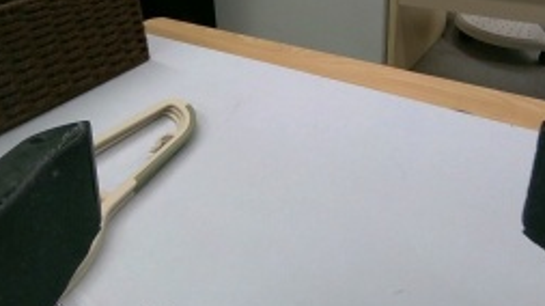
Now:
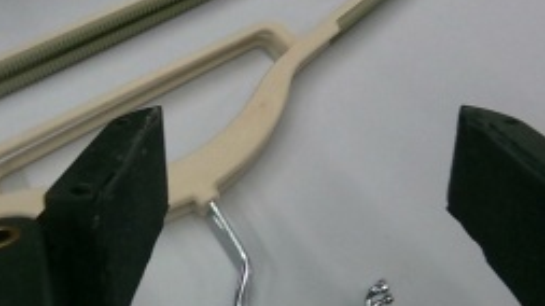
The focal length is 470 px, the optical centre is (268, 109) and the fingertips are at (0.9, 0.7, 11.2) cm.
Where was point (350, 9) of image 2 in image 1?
[144, 169]
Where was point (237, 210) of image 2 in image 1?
[73, 304]
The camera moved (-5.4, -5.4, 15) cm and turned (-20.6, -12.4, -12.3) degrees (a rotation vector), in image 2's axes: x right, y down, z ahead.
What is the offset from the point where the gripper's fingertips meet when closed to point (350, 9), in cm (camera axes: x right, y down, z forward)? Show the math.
Match in image 1: (144, 169)
Lens distortion: small
With the camera's turn undone = (144, 169) rotated by (20.6, 12.4, 12.3) degrees = (255, -18)
Disparity in x = 255 - 350 = -95 px
Pixels from centre = 255 - 268 = -13 px
Depth = (focal length * move right - pixels from centre * move ahead) / disparity = (470 * (-5.4) - (-13) * 15) / (-95) = (-2538 - (-195)) / (-95) = -2343 / (-95) = 24.7 cm
Right of the camera = (x - centre x) * depth / focal length = (350 - 268) * 24.7 / 470 = 4.3 cm
Down from the camera = (y - centre y) * depth / focal length = (9 - 109) * 24.7 / 470 = -5.3 cm
From the fingertips = (right, down, depth) - fingertips = (4.3, -5.3, 24.7) - (0.9, 0.7, 11.2) = (3.4, -6.0, 13.5) cm
Would the fingertips close on that exact spot? no
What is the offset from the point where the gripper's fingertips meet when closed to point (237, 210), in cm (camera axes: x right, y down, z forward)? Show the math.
Match in image 1: (73, 304)
Lens distortion: small
With the camera's turn undone = (73, 304) rotated by (20.6, 12.4, 12.3) degrees = (177, 90)
Disparity in y = 90 - 210 = -120 px
Pixels from centre = 90 - 109 = -19 px
Depth = (focal length * move down - pixels from centre * move ahead) / disparity = (470 * (-5.4) - (-19) * 15) / (-120) = (-2538 - (-285)) / (-120) = -2253 / (-120) = 18.8 cm
Right of the camera = (x - centre x) * depth / focal length = (237 - 268) * 18.8 / 470 = -1.2 cm
Down from the camera = (y - centre y) * depth / focal length = (210 - 109) * 18.8 / 470 = 4.0 cm
From the fingertips = (right, down, depth) - fingertips = (-1.2, 4.0, 18.8) - (0.9, 0.7, 11.2) = (-2.1, 3.3, 7.6) cm
Would the fingertips close on that exact spot? no
